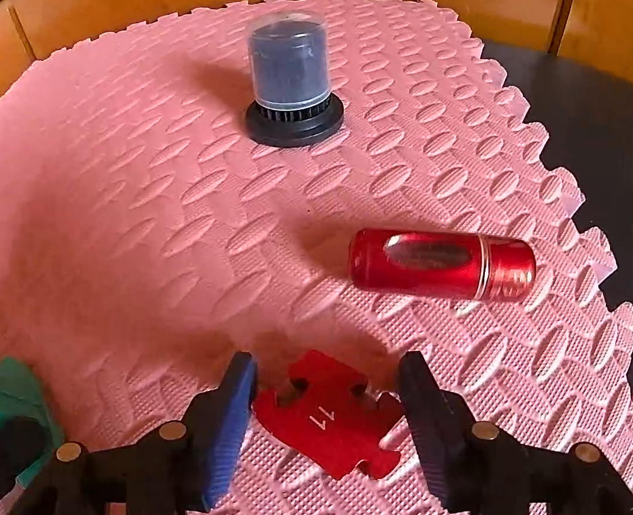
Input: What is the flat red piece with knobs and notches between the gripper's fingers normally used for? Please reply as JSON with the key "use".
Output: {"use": "fitting together with other pieces to make a jigsaw puzzle"}
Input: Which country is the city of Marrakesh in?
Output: Marrakesh is in Morocco.
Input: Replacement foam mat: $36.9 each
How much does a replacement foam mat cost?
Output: A replacement foam mat costs $36.9.
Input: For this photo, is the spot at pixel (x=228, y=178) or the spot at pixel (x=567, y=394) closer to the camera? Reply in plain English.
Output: Comparing the spot at pixel (x=228, y=178) and the spot at pixel (x=567, y=394), the smaller distance from the camera belongs to the spot at pixel (x=567, y=394).
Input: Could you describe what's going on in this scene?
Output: A gripper with two dark fingers is positioned around a red puzzle piece above a pink textured foam mat with jagged edges. A shiny red cylinder lies on the mat, and a dark object with a clear cap stands farther back. Orange-brown wooden panels and a dark surface are visible beyond the mat.
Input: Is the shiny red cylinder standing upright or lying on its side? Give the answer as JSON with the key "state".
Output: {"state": "lying on its side"}
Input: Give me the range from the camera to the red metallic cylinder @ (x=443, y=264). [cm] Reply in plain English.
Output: The depth at the red metallic cylinder @ (x=443, y=264) is 12 centimetres.
